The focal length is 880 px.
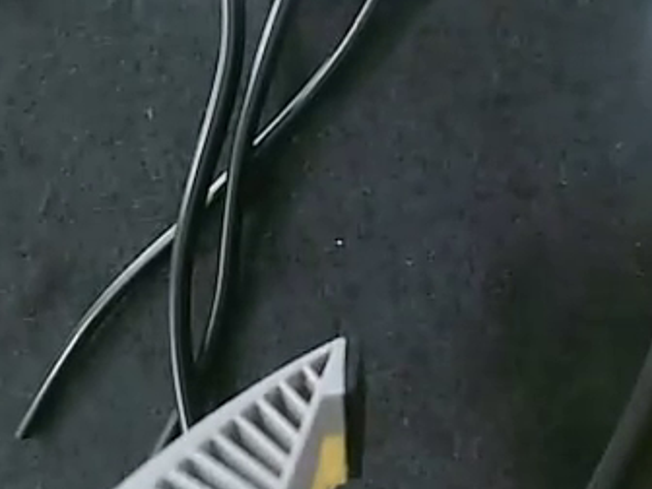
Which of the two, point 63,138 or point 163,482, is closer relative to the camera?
point 163,482

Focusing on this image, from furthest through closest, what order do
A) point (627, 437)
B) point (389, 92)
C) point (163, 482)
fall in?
1. point (389, 92)
2. point (627, 437)
3. point (163, 482)

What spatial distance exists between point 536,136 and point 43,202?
0.108m

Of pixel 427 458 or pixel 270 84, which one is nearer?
pixel 427 458

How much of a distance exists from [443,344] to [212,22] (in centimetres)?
8.4

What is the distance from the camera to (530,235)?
15.2 centimetres

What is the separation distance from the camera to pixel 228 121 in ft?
0.561

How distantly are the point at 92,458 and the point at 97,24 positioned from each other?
9.3 cm

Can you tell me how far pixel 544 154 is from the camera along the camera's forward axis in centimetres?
15.3

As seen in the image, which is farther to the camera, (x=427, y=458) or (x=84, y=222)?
(x=84, y=222)

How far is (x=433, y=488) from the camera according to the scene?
15.3cm

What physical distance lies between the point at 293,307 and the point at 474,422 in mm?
41

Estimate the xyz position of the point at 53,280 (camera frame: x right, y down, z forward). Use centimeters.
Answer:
(-5.8, 0.8, 19.3)

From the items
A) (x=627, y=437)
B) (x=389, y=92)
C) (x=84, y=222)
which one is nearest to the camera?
(x=627, y=437)

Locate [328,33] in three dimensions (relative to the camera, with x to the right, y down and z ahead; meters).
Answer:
(0.001, -0.042, 0.174)

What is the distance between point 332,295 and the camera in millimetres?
166

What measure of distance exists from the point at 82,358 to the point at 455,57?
97 mm

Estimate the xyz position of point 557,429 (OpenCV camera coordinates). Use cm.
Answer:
(3.9, 3.1, 14.5)

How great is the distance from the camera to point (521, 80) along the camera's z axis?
157mm

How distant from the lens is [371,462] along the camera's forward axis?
158 mm

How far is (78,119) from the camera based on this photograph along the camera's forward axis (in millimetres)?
197

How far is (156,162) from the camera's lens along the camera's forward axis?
18.8cm

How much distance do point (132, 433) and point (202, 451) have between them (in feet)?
0.263
